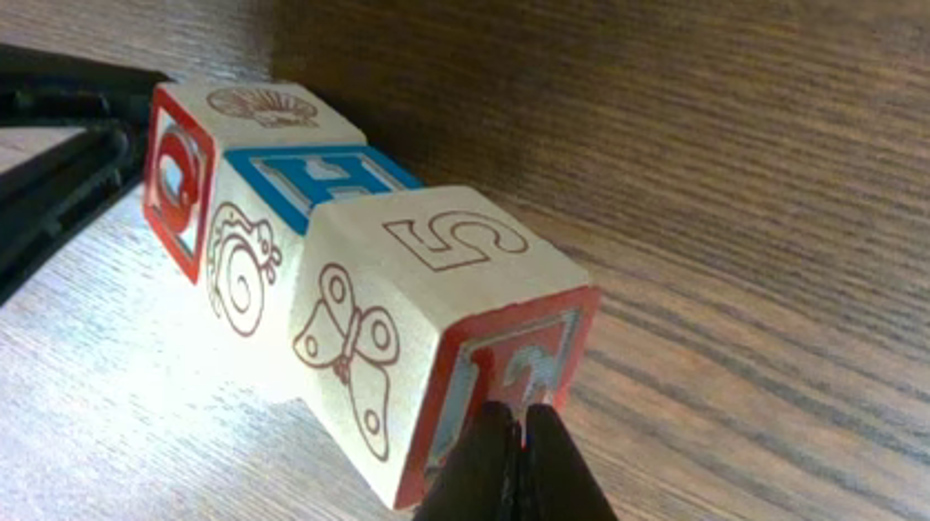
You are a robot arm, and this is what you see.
**Does the TCP fall short of the numbered block seen at (214, 120) after 4 inches along its heading?**
No.

**Does the numbered block seen at (214, 120) lie on the left-hand or right-hand side of the gripper?**
Left.

**The gripper should point straight at the butterfly block seen at (445, 302). How far must it move in each in-plane direction?**
Left by 0.3 inches and up by 0.7 inches.

**Robot, how far up or down in your own frame do you need to shift to line up with the numbered block seen at (214, 120)?**
Up by 1.0 inches.

**How far away does the butterfly block seen at (445, 302) sit from the point where this was shot?**
3.6 inches.

